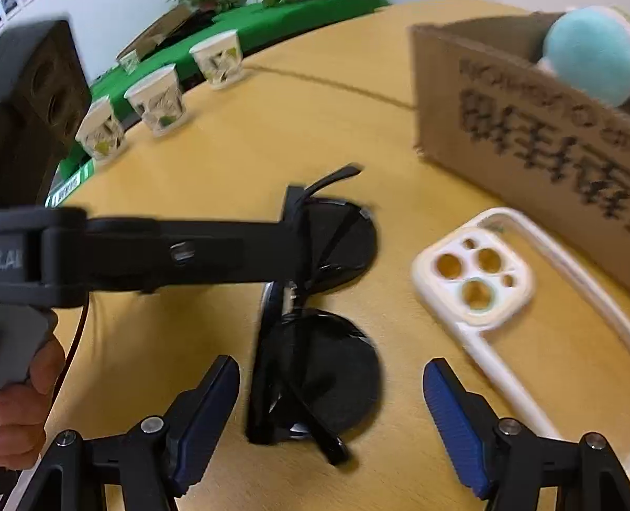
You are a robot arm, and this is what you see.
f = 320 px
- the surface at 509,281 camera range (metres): 0.149
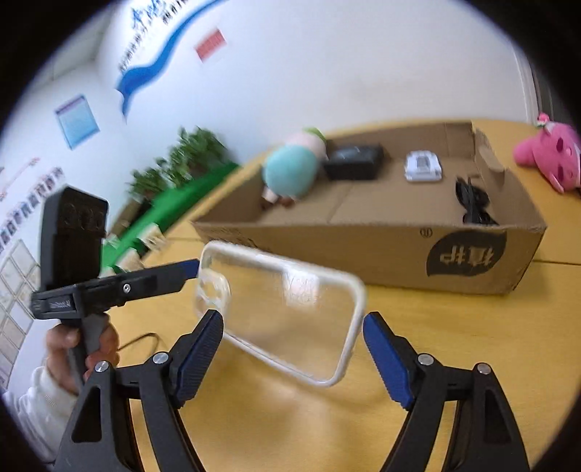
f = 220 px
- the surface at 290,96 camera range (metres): 0.870
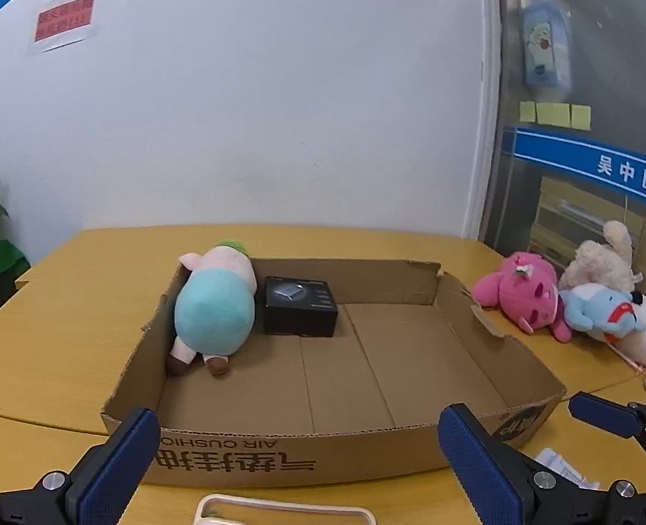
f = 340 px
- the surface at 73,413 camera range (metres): 0.269
